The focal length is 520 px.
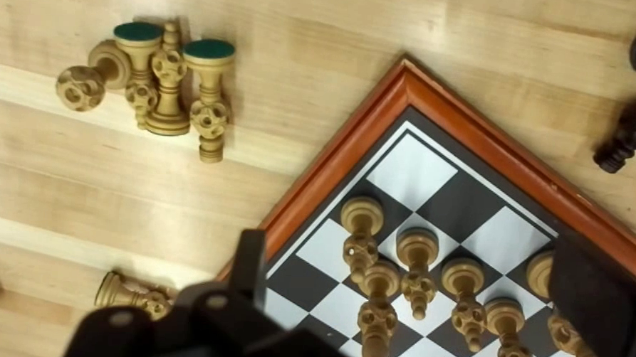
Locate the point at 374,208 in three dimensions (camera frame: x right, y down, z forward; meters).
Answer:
(0.036, 0.019, 0.333)

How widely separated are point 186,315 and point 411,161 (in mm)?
232

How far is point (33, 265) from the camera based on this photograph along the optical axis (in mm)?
436

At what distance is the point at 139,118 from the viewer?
0.339 meters

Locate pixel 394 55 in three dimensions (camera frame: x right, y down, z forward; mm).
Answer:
(45, -73, 312)

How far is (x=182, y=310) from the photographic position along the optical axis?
11.5 centimetres

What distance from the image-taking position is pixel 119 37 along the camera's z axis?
30.2 cm

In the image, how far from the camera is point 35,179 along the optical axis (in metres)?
0.391

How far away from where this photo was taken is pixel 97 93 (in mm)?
294

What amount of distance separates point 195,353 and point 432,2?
24.7 centimetres

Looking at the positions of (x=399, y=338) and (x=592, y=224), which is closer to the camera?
(x=592, y=224)

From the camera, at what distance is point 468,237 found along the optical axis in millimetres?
345

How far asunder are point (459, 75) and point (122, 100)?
21.7cm

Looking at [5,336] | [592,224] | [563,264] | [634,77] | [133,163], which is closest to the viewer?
[563,264]

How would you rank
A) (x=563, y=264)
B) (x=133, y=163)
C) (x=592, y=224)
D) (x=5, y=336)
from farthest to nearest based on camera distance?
(x=5, y=336)
(x=133, y=163)
(x=592, y=224)
(x=563, y=264)

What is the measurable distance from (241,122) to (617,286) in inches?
10.17

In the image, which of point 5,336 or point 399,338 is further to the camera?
point 5,336

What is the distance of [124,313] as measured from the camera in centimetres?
10.4

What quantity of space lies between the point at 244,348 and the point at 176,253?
330mm

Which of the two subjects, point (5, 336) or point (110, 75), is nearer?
point (110, 75)

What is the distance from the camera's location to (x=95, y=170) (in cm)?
38.0

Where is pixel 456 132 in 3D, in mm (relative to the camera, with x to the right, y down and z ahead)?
(83, -27, 314)

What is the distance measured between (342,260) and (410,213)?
0.199 feet
